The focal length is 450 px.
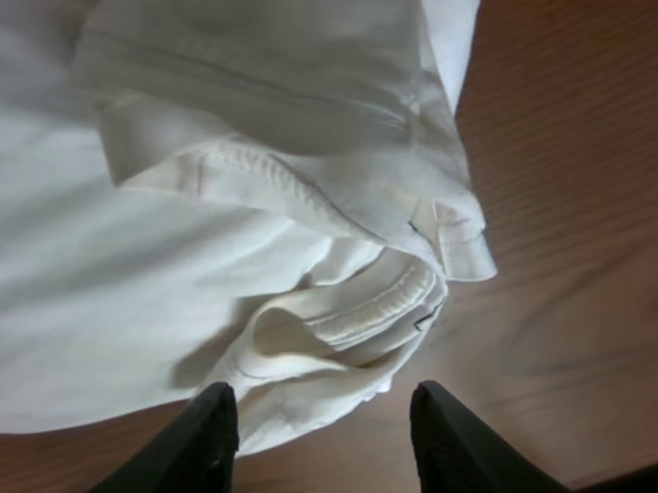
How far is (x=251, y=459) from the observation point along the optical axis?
10.29 inches

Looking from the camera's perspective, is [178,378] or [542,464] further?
[542,464]

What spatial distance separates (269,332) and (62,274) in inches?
2.80

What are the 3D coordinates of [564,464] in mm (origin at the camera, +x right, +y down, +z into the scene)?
(161, 150, 304)

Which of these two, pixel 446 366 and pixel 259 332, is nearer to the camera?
pixel 259 332

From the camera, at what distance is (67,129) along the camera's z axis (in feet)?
0.42

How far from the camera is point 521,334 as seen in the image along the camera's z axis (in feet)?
0.79

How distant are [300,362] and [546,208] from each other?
0.437 ft

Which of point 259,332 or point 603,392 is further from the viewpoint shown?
point 603,392

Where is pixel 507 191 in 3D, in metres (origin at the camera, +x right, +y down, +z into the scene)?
(0.079, -0.025, 0.199)

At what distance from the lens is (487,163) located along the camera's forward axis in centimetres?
19.1

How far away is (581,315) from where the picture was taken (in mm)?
241

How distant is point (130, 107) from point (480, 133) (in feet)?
0.44

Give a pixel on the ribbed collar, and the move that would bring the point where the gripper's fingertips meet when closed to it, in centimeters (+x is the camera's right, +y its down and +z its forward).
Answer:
[363,310], offset (1.4, -1.1, 6.5)

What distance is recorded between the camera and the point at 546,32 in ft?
0.55

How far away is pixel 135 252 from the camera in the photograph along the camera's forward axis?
0.473 ft

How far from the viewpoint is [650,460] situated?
0.32 meters

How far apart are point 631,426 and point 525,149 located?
0.730 ft
